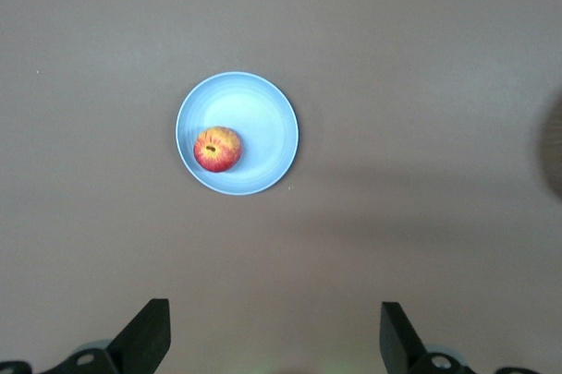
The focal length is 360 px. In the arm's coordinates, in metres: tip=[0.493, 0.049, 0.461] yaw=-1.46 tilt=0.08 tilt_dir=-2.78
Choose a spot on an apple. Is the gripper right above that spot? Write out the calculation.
Apple: pixel (218, 146)
Going straight down, the gripper lands at: (287, 177)
Error right in the image ≈ -0.103 m
Error up in the image ≈ 0.061 m
Image right, in the arm's axes = (cos(yaw), sin(yaw)) = (cos(-1.46), sin(-1.46)) = (0.111, -0.994)
Image up, in the arm's axes = (-sin(yaw), cos(yaw)) = (0.994, 0.111)
Move = error right × image right + error up × image up = -0.103 × (0.111, -0.994) + 0.061 × (0.994, 0.111) = (0.049, 0.109) m
Target = tip + move = (0.493, 0.049) + (0.049, 0.109) = (0.542, 0.158) m
Distance to move = √(0.049² + 0.109²) = 0.120 m
Lined up (within 0.02 m)? 0.120 ≥ 0.02, so no
